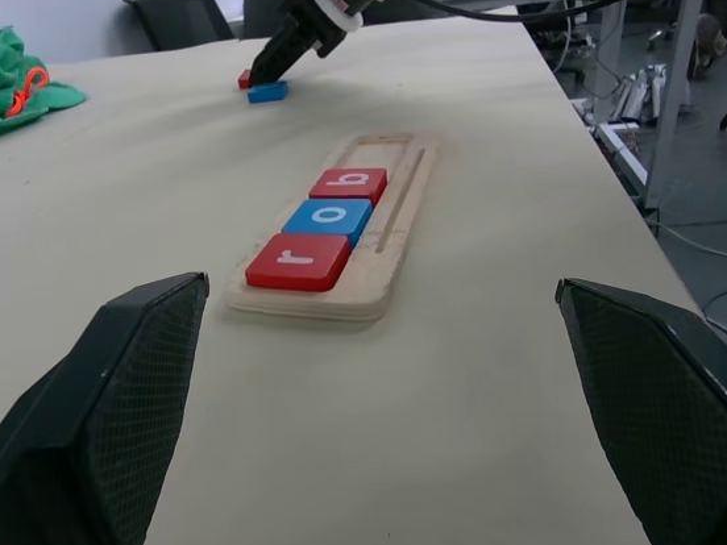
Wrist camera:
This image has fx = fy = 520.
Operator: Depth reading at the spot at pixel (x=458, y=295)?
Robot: 182 mm
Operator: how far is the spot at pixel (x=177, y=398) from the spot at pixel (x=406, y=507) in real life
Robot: 60 mm
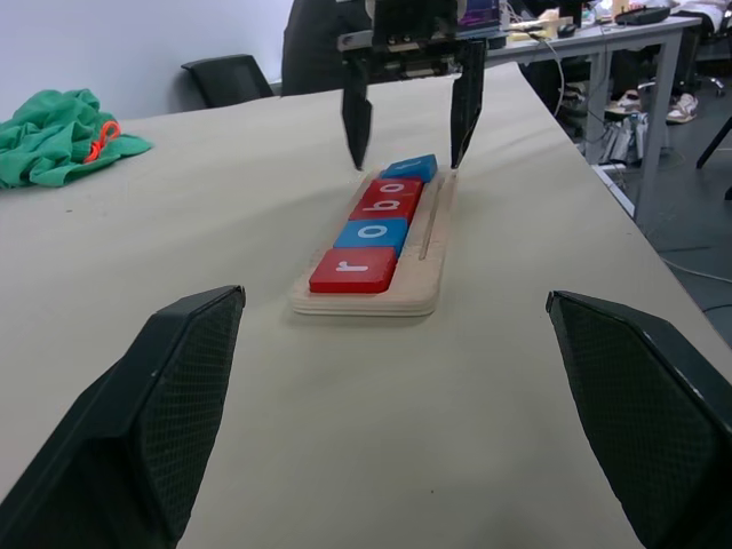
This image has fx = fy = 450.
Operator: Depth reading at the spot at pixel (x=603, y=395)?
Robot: 81 mm
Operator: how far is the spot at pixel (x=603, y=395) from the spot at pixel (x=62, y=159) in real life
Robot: 542 mm
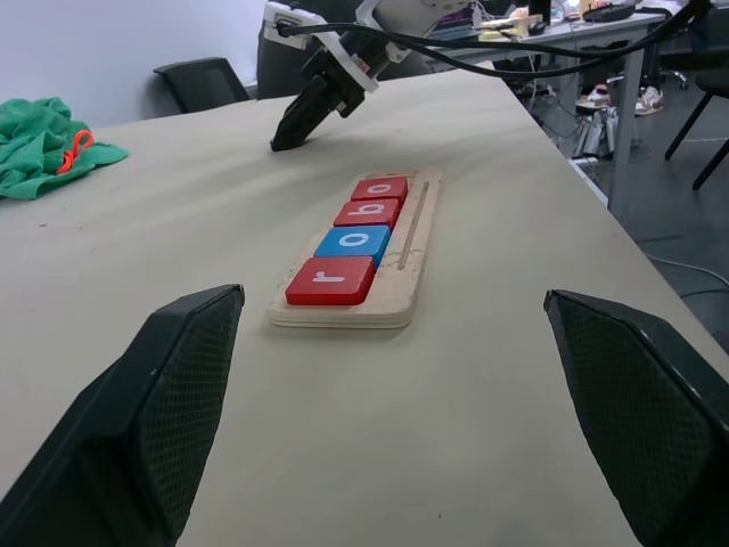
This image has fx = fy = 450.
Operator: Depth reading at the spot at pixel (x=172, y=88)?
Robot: 1020 mm
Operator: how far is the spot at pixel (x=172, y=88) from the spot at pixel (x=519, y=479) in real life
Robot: 1136 mm
